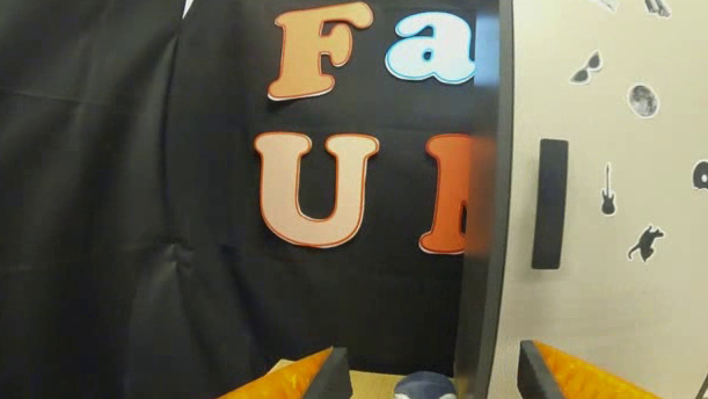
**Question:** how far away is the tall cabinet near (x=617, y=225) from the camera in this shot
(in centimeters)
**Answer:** Seen from the camera, the tall cabinet near (x=617, y=225) lies at a depth of 31.8 cm.

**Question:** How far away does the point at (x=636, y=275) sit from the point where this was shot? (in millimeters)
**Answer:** Relative to the camera, the point at (x=636, y=275) sits at a depth of 315 mm.

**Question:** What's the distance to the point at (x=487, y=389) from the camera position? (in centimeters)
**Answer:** The point at (x=487, y=389) sits 37.5 cm from the camera.

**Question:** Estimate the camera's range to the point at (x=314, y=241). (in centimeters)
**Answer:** The camera sees the point at (x=314, y=241) at a depth of 90.7 cm.

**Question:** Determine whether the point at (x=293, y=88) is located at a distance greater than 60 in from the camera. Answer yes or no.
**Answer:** No

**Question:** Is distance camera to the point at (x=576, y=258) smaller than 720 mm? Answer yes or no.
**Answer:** Yes

